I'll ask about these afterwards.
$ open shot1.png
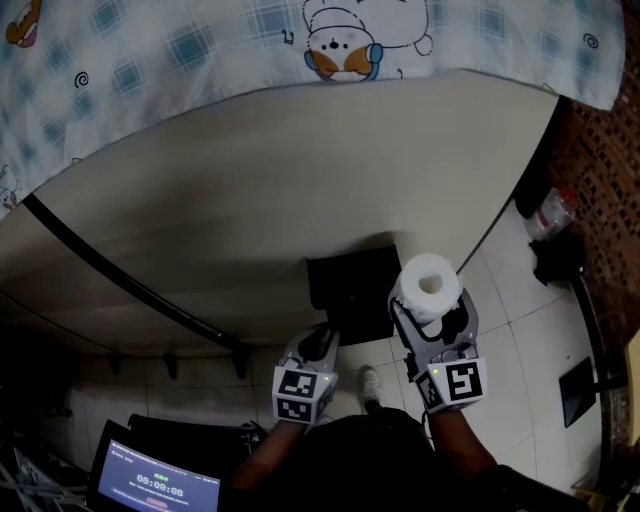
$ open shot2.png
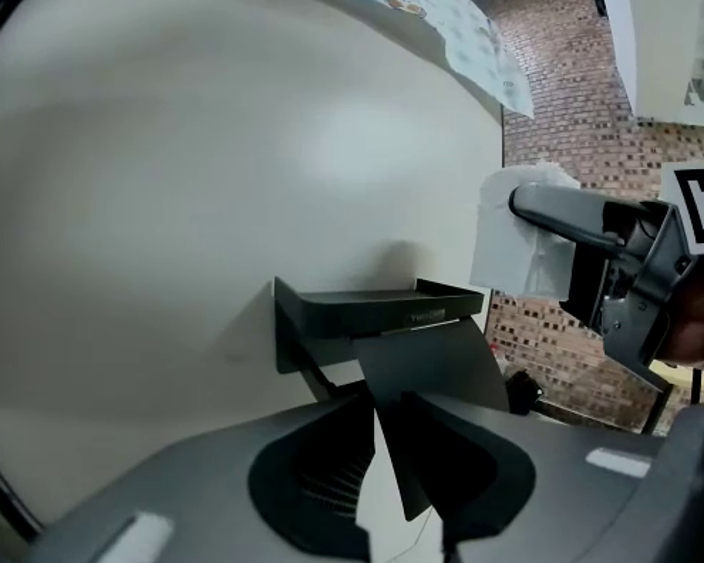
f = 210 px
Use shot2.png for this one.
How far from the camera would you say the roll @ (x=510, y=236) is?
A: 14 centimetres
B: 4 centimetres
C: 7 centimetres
A
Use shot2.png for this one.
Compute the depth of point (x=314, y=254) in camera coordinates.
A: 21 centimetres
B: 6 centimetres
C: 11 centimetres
A
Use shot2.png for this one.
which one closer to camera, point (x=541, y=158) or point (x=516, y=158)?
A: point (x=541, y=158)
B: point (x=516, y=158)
A
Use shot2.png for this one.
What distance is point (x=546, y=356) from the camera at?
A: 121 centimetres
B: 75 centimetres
A
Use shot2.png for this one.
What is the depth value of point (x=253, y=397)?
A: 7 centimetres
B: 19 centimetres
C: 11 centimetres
B
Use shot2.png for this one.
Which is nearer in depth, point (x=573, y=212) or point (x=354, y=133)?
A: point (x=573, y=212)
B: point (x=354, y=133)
A
